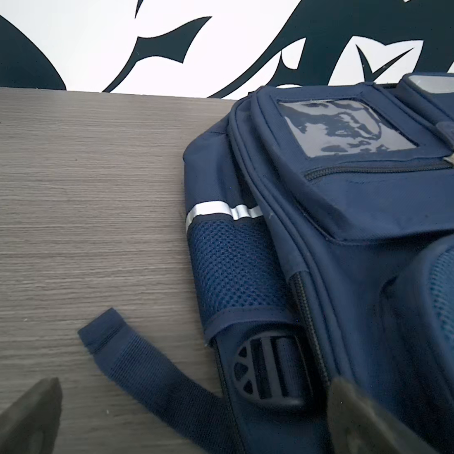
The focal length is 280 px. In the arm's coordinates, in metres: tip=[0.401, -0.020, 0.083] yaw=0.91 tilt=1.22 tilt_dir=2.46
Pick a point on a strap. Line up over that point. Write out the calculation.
Strap: at (129, 360)
Where the gripper would land: (176, 441)
Offset right in the picture ≈ -0.027 m
Offset up in the picture ≈ 0.033 m
Picture right, in the arm's axes = (cos(yaw), sin(yaw)) = (cos(0.91), sin(0.91)) = (0.614, 0.790)
Picture up, in the arm's axes = (-sin(yaw), cos(yaw)) = (-0.790, 0.614)
Move = offset right × picture right + offset up × picture up = -0.027 × (0.614, 0.790) + 0.033 × (-0.790, 0.614) = (-0.043, -0.001) m
Goal = tip + move = (0.401, -0.020) + (-0.043, -0.001) = (0.358, -0.021) m
Length of the move = √((-0.043)² + (-0.001)²) = 0.043 m
Lined up to begin with (within 0.02 m)? 0.043 ≥ 0.02, so no
